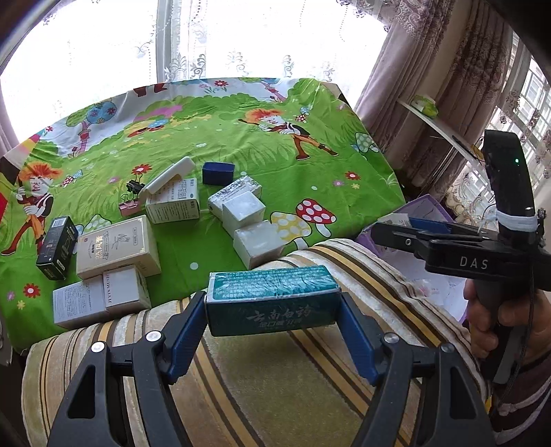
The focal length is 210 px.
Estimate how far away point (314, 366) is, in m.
0.112
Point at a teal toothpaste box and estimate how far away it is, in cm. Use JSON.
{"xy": [272, 303], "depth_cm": 9.9}
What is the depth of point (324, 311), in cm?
10.5
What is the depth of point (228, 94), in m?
0.535
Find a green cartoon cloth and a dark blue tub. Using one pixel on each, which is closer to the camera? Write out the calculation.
Green cartoon cloth: pixel (241, 138), depth ≈ 41.0 cm
Dark blue tub: pixel (218, 173), depth ≈ 30.2 cm
Comparison: 30.2 < 41.0
Closer: dark blue tub
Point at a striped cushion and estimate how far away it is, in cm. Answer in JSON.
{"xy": [276, 385], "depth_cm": 10.3}
